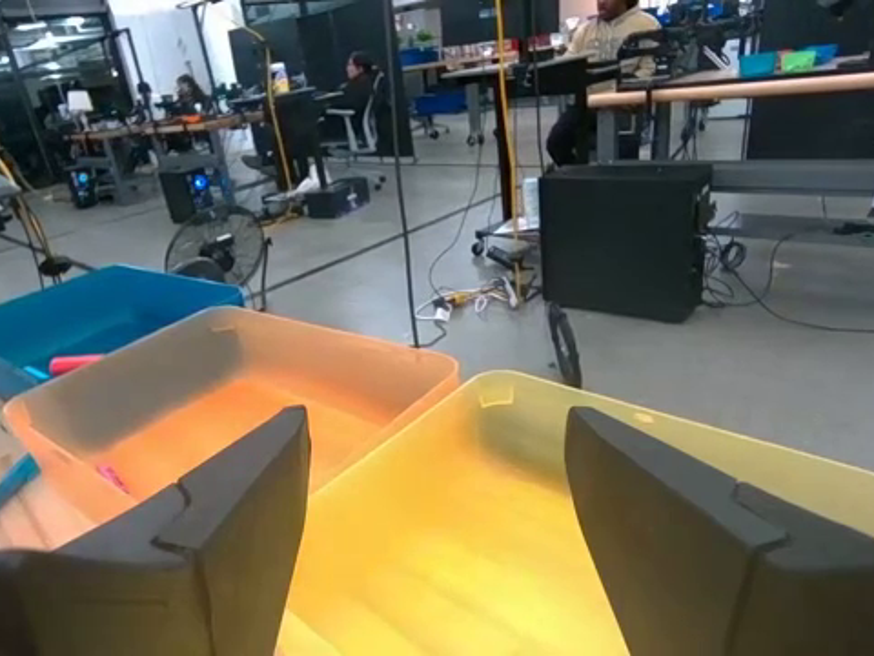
**Question:** The gripper must shift which way to line up with the translucent yellow plastic tray at column 447, row 567, left or right?
**Answer:** Right.

**Question:** How far must the jaws travel forward to reach the level of the translucent yellow plastic tray at column 447, row 567?
**Answer:** 14.1 cm.

**Question:** Find the gripper-frame vertical offset from the pointing axis to the translucent yellow plastic tray at column 447, row 567.
**Answer:** Down by 16.0 cm.

